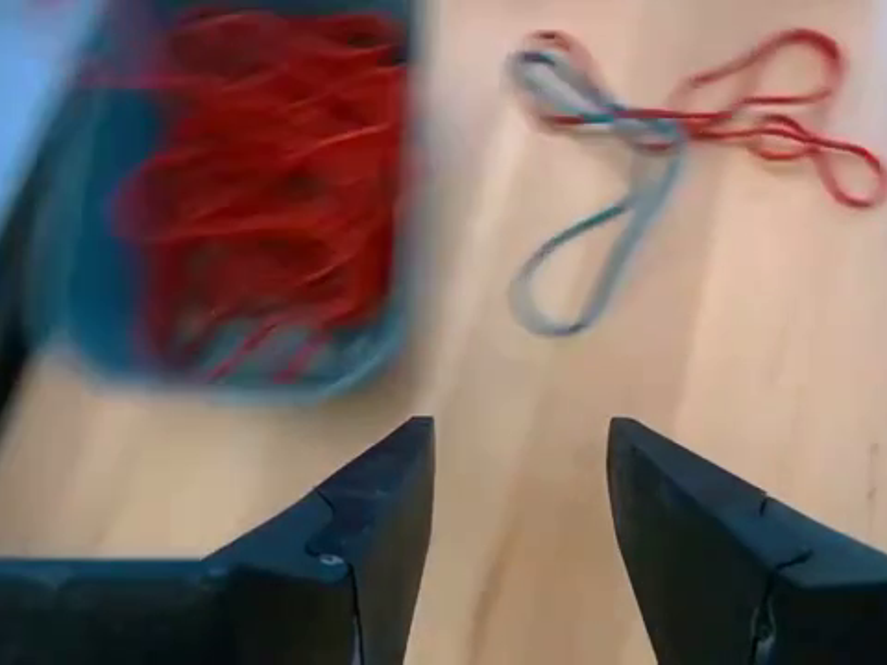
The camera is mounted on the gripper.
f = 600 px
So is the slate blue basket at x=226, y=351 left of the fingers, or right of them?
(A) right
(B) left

B

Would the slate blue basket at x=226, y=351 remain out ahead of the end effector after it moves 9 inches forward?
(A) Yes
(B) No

B

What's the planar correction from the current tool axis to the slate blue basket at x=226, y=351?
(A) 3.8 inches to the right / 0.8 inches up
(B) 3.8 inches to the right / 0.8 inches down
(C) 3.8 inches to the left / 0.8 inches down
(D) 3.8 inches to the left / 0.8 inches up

C

